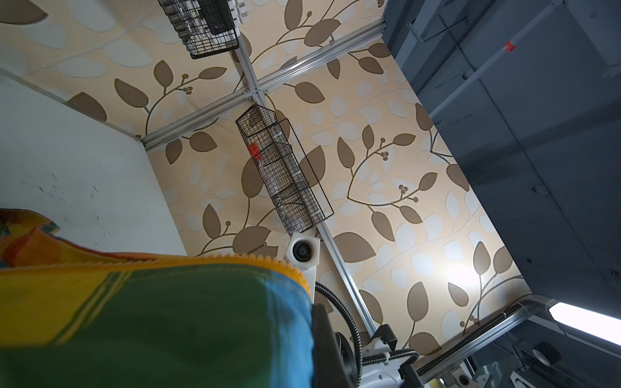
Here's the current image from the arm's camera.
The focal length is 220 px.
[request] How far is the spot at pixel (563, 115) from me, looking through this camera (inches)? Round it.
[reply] Around 83 in.
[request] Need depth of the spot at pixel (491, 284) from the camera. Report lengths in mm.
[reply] Its depth is about 718 mm.
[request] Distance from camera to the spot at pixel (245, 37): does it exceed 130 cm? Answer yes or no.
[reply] No.
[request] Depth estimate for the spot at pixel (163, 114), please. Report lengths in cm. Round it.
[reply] Somewhere near 69 cm.
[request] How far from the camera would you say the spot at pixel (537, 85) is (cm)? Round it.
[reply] 218 cm.
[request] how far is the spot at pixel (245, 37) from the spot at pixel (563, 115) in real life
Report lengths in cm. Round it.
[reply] approx 306 cm
